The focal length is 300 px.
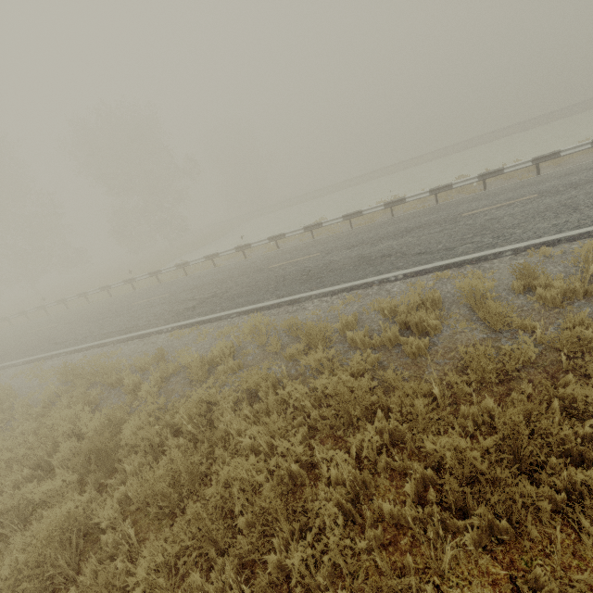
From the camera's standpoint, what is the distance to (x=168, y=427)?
516 cm

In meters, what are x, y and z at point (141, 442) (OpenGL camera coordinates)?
(-2.45, -2.31, -4.68)

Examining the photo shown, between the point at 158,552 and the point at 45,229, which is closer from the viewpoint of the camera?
the point at 158,552

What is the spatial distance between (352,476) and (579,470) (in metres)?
2.06

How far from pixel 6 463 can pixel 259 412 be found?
16.2ft

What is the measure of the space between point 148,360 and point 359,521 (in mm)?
6609

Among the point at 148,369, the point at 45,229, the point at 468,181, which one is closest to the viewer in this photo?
the point at 148,369

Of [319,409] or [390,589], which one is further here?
[319,409]

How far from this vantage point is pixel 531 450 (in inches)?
117

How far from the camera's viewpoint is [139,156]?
3098cm

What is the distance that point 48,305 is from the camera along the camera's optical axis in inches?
811

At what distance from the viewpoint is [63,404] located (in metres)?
6.74

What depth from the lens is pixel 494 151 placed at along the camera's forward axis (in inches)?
1245

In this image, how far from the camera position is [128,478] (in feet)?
15.5

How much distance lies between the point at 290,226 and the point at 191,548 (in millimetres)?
26353

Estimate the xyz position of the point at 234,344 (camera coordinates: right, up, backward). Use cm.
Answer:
(-156, -120, -748)

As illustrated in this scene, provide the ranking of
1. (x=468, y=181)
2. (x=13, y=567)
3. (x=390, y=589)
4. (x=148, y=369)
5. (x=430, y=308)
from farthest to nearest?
(x=468, y=181) → (x=148, y=369) → (x=430, y=308) → (x=13, y=567) → (x=390, y=589)

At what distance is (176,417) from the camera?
508 centimetres

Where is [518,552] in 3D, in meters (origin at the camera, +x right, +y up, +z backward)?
(1.89, -2.18, -2.52)

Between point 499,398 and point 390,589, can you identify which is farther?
point 499,398
